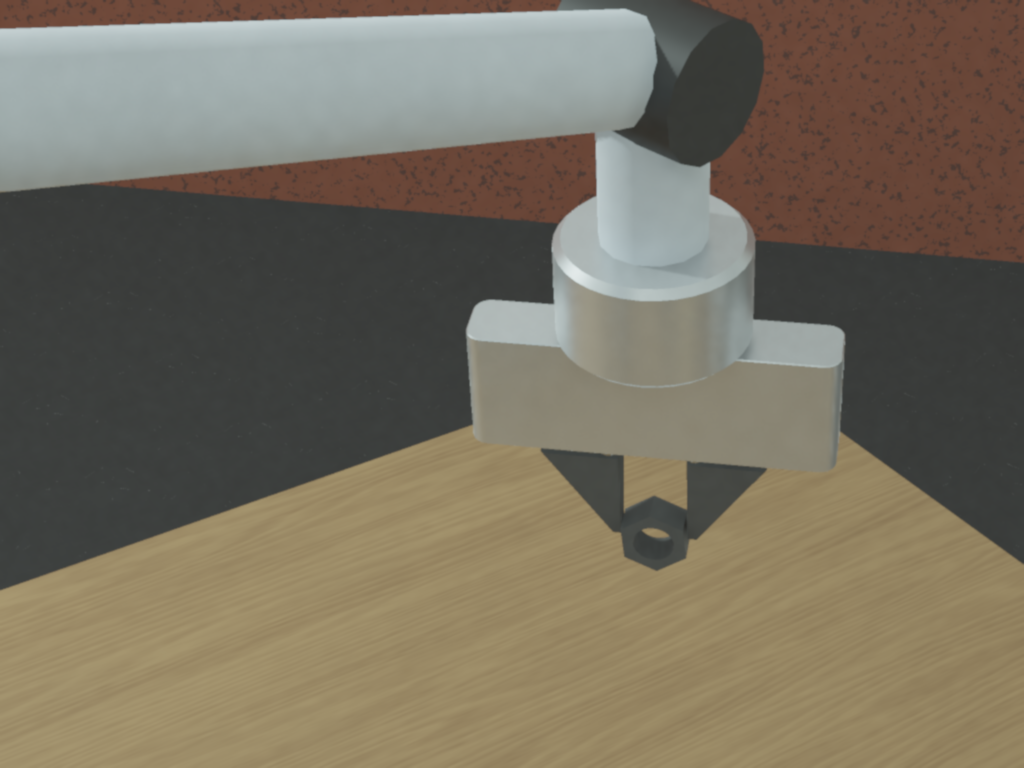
Measured from the camera, the farther of the nut seen at 654,547 and point 206,353 is point 206,353.
Point 667,272 lies at roughly 771 millimetres from the camera.
The distance from the camera to point 210,76 is 569 millimetres.
Point 168,371 is at a depth of 2644 millimetres.
A string stretched from point 667,272 to the nut seen at 654,547 would measure 157 millimetres.
The straight-line distance between point 621,398 and point 206,353 is 1907 millimetres.
Between point 621,398 and point 711,719, the more distant from the lens is point 711,719.
Relative to the camera, point 812,538 sits at a depth of 1289 millimetres.
